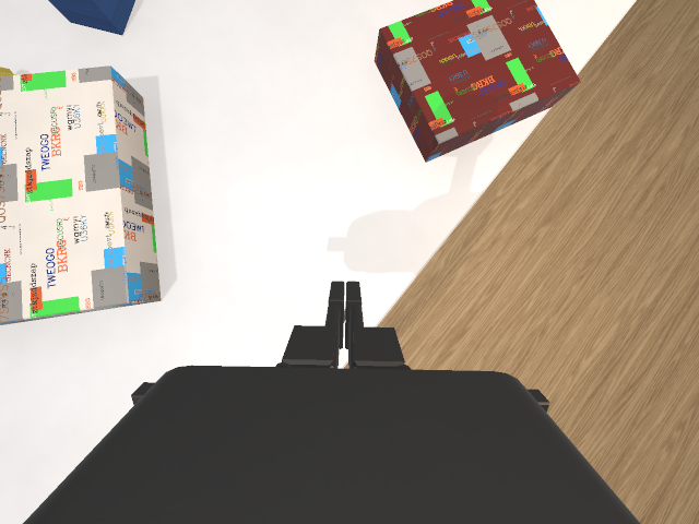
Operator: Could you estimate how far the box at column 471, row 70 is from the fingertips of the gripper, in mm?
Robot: 205 millimeters
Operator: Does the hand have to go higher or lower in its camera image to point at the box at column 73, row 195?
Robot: up
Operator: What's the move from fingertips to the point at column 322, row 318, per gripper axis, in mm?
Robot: left by 19 millimeters, down by 40 millimeters and forward by 53 millimeters
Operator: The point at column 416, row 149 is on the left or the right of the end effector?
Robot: right
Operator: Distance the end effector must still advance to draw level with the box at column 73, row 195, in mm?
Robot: 51 millimeters
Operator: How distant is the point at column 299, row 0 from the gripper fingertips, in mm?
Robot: 278 millimeters
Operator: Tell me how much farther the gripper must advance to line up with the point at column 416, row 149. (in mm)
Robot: 113 millimeters
